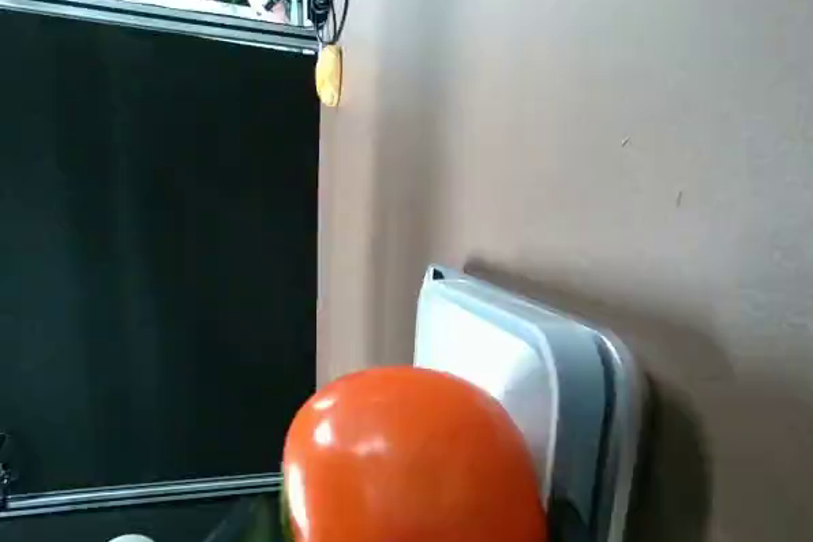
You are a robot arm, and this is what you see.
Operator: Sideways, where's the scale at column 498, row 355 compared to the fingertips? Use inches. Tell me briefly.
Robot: Roughly 1.1 inches to the right.
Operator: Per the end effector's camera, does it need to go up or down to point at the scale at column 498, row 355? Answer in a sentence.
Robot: Camera frame says up.
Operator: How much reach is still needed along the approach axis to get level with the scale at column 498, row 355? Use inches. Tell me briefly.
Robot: Still 0.9 inches.
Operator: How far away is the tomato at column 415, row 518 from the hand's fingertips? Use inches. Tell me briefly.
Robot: Around 1.7 inches, I'd say.
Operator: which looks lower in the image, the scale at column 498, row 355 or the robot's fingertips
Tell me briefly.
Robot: The robot's fingertips are lower in the image.
